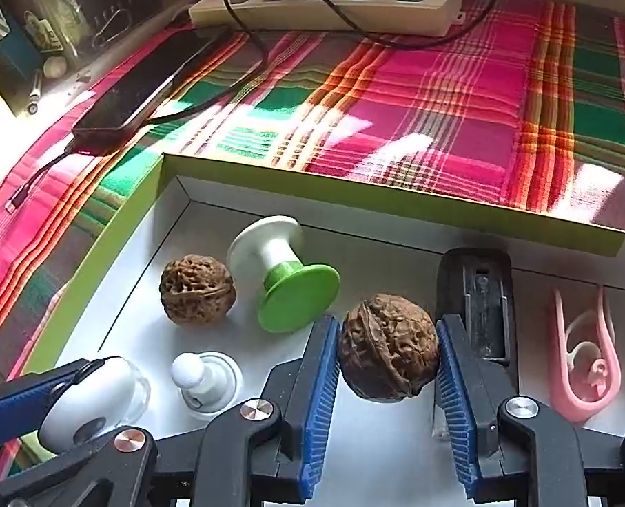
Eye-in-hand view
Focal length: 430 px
need distance the power strip at (294, 13) to the spot at (145, 307)
Use cm. Roughly is fine. Write numbers in words. Twenty-six centimetres.
need distance the brown walnut at (388, 349) to the dark phone at (145, 91)
Use cm. Roughly is fine. Write numbers in words. Twenty-eight centimetres.
need distance the spot at (283, 318) to the small white knob at (204, 380)
Use cm. Roughly is fine. Write numbers in words. Four centimetres.
need distance the spot at (81, 177) to the pink clip at (586, 353)
Use cm. Roughly is fine. Write numbers in words. Thirty-one centimetres.
need distance the spot at (498, 378) to the spot at (571, 52)
Use cm. Roughly is fine. Write numbers in words. Twenty-seven centimetres.
need distance the spot at (250, 404) to the spot at (34, 230)
Use cm. Roughly is fine. Write numbers in words. Twenty-five centimetres.
So how far away from us is the spot at (498, 378) in this picture? Use cm. Roughly is fine. Write numbers in words. Nine centimetres.
Say which is more distant from the camera: the brown walnut at (388, 349) or the power strip at (294, 13). The power strip.
